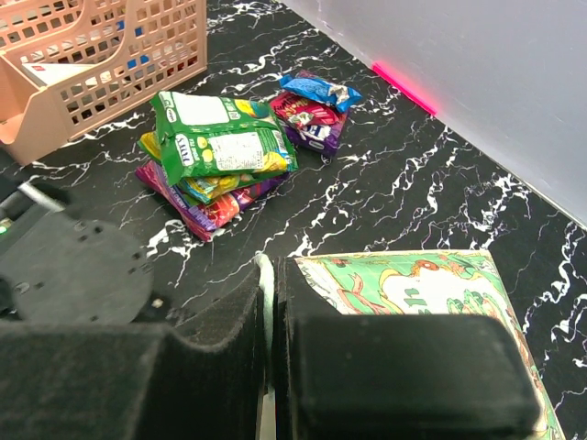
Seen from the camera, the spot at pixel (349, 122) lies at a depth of 24.1 in.
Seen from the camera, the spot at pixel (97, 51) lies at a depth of 20.4 in.
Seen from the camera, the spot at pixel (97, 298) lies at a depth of 6.3 in.
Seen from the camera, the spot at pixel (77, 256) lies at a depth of 6.3 in.
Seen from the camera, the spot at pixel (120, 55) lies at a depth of 18.2 in.
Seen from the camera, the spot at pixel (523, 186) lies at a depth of 24.2 in.
